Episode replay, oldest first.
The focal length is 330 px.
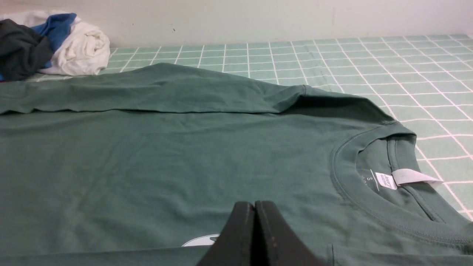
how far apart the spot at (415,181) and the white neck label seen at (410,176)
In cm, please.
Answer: The distance from the spot at (415,181) to the white neck label seen at (410,176) is 0.8 cm.
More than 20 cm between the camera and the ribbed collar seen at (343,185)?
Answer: Yep.
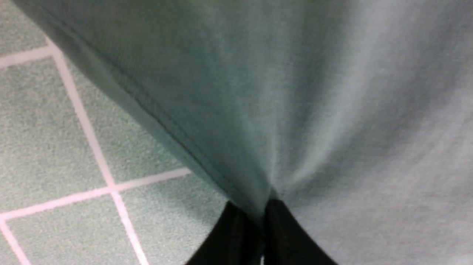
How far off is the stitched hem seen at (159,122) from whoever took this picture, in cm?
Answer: The stitched hem seen at (159,122) lies at roughly 11.0 cm from the camera.
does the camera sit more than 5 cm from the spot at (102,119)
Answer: Yep.
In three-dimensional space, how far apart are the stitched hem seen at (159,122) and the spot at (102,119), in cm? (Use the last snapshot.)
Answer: The estimated distance from the spot at (102,119) to the stitched hem seen at (159,122) is 1.9 cm.
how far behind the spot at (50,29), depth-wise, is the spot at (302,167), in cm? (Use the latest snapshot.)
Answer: The spot at (302,167) is more remote from the camera than the spot at (50,29) by 3.0 cm.
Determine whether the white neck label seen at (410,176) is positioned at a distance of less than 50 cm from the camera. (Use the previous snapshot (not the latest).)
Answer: Yep.
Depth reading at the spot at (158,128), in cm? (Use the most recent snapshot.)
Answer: The camera sees the spot at (158,128) at a depth of 11.2 cm.
